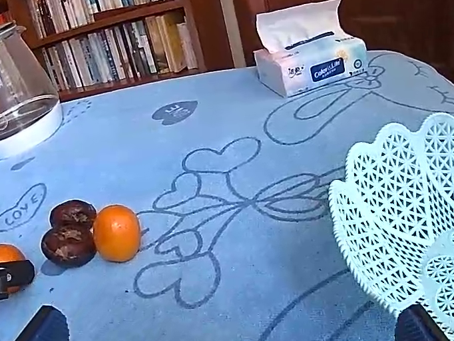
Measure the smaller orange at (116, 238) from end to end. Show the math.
Actual size ≈ 4.1 cm
Edge pixels: (116, 204), (116, 262)
Size in the image = 262 − 204 = 58 px
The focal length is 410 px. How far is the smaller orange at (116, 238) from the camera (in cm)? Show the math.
Depth = focal length × actual size ÷ size in the image = 410 × 4.1 ÷ 58 = 29.0 cm
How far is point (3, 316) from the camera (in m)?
0.266
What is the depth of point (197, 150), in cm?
41.6
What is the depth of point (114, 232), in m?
0.281
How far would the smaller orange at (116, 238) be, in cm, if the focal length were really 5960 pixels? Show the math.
Depth = focal length × actual size ÷ size in the image = 5960 × 4.1 ÷ 58 = 421.3 cm
